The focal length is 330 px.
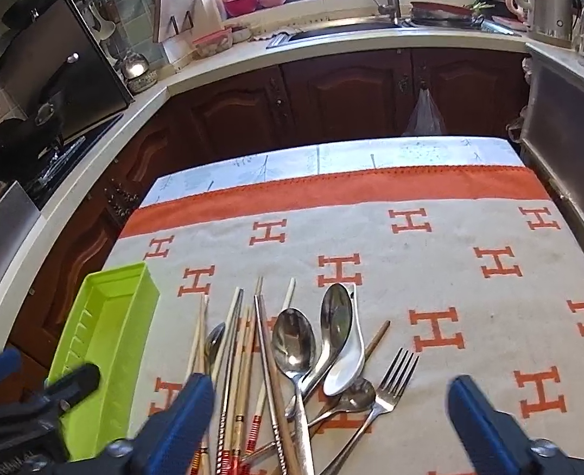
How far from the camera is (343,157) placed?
52.5 centimetres

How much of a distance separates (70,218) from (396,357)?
61.8 centimetres

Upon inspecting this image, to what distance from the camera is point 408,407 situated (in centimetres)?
23.2

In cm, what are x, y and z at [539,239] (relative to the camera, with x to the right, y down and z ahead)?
(28.9, -0.9, 31.5)

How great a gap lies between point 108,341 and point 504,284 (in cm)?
46.9

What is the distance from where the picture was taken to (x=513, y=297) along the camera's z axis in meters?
0.274

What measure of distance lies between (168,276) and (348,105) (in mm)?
754

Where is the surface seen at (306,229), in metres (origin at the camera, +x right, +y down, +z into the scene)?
(0.018, -0.010, 0.414)

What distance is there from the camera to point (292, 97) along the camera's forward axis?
0.932 meters

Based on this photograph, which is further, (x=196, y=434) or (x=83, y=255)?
(x=83, y=255)

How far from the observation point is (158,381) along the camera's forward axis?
30.9cm

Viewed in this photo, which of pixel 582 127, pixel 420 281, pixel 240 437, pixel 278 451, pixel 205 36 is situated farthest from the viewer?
pixel 205 36

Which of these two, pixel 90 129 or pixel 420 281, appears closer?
pixel 420 281

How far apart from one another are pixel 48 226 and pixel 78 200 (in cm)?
9.5

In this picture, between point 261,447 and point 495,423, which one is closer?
point 495,423

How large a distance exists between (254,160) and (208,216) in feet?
0.513

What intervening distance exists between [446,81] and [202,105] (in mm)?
732

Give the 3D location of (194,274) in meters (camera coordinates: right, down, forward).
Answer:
(-0.124, 0.044, 0.408)

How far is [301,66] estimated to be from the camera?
34.08 inches

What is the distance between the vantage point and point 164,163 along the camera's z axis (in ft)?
2.996

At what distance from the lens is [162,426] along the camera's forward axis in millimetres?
78

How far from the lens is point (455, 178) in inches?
16.62

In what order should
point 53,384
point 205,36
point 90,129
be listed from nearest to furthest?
point 53,384, point 90,129, point 205,36
